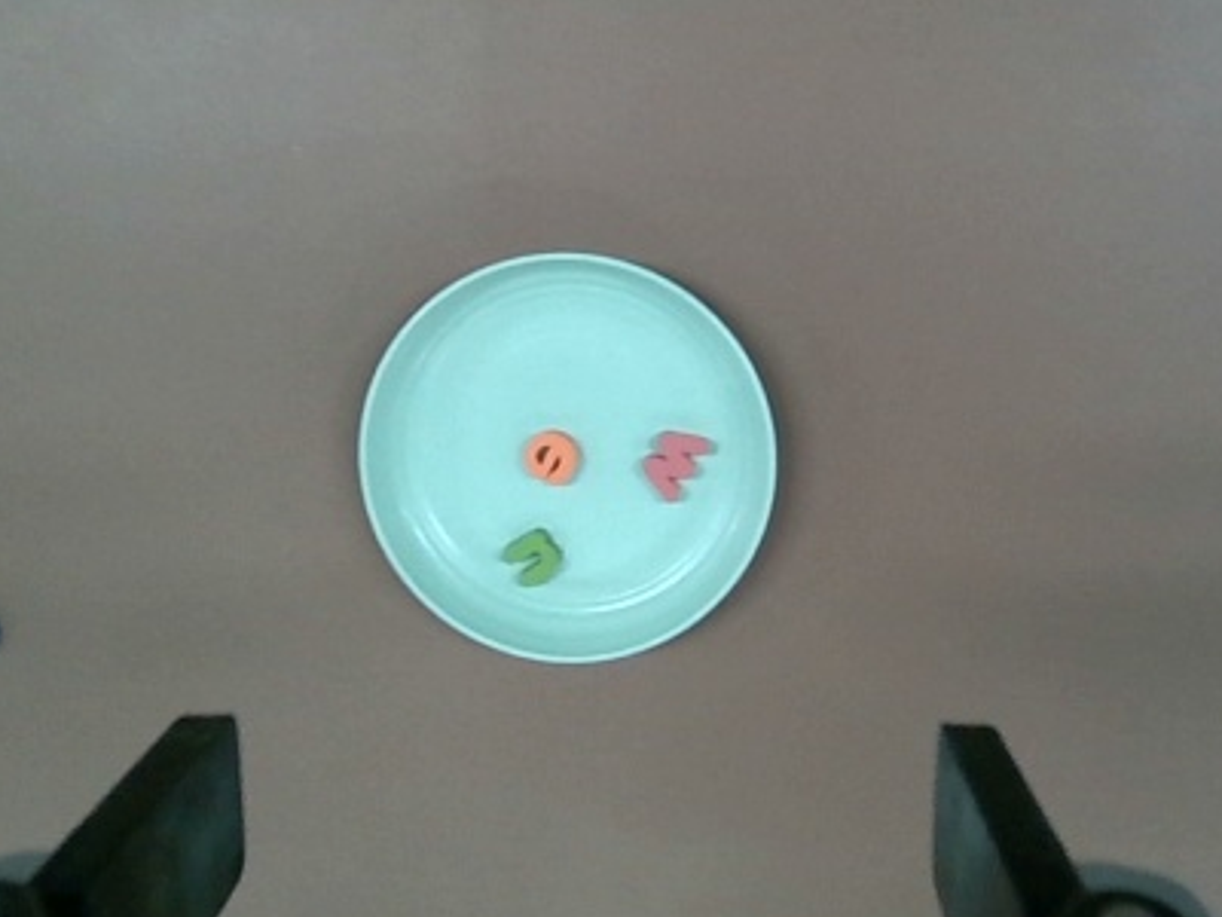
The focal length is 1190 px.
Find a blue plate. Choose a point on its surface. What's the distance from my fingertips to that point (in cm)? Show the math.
Where the fingertips would meet: at (598, 750), depth ≈ 16.4 cm
Blue plate: at (585, 346), depth ≈ 56.9 cm
Forward = object depth − fingertip depth = 56.9 − 16.4 = 40.5 cm
Right of the fingertips ≈ -3.3 cm
Down from the fingertips ≈ -4.7 cm
Straight-line distance = √(forward² + right² + down²) = √(40.5² + (-3.3)² + (-4.7)²) = 40.9 cm
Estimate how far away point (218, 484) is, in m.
0.598
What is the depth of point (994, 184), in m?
0.554
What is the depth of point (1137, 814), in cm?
58.2
